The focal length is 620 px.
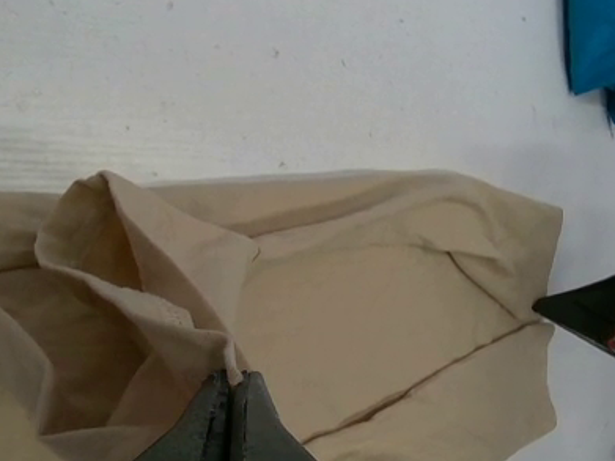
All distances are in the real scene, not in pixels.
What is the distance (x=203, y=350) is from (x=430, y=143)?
0.372 m

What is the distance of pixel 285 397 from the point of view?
1.280ft

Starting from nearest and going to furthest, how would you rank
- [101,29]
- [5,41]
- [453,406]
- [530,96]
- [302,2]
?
1. [5,41]
2. [101,29]
3. [302,2]
4. [453,406]
5. [530,96]

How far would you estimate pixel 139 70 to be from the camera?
32.2 cm

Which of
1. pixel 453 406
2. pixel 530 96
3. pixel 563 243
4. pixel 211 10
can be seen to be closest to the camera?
pixel 211 10

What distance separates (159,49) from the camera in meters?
0.331

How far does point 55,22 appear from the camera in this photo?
0.959 ft

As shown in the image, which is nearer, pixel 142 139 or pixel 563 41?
pixel 142 139

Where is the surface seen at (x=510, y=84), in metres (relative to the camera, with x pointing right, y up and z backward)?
(0.181, 0.131, -0.570)

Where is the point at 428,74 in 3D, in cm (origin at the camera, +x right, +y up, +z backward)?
(9.3, 12.0, -49.0)

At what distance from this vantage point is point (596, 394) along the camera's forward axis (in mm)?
719

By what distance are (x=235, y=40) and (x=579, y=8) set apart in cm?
40.7

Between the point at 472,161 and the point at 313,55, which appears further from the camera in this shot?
the point at 472,161

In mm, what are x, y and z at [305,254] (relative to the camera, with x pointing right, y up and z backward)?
(-1, -16, -399)

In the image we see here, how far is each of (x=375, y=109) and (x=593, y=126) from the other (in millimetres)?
355

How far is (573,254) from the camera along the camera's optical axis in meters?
0.664

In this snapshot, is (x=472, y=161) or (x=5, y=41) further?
(x=472, y=161)

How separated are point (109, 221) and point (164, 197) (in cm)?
7.6

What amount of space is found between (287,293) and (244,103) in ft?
0.395

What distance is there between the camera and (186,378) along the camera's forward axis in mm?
157

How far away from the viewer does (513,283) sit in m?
0.570

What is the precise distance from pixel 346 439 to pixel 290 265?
0.134m

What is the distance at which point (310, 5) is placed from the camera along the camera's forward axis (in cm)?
40.5
